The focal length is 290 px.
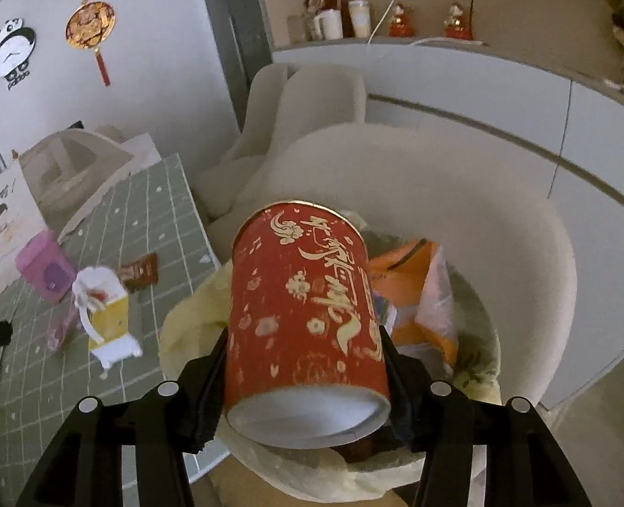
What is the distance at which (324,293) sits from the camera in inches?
3.76

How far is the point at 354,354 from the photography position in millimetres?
82

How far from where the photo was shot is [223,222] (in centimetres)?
100.9

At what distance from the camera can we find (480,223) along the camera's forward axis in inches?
7.76

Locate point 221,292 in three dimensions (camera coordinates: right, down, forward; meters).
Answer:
(-0.063, 0.027, 0.193)

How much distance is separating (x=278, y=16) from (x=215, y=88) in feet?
3.320

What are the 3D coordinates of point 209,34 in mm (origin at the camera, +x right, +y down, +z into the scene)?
(-732, -1619, 1560)

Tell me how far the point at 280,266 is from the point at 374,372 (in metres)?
0.050

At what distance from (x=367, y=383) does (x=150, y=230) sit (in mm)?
422

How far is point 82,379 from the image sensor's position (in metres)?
0.212

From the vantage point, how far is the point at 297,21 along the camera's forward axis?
103.5 centimetres

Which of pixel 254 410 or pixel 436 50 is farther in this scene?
pixel 436 50

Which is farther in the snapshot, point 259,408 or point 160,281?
point 160,281

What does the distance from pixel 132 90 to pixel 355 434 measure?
2.260 meters

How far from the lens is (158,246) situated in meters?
0.359

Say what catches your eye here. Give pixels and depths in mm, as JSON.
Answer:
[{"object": "yellow bag", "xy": [191, 325], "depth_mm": 163}, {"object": "red cup", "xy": [303, 316], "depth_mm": 88}]

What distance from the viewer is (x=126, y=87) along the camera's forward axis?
4.774ft

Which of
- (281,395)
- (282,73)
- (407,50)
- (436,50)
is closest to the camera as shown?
(281,395)
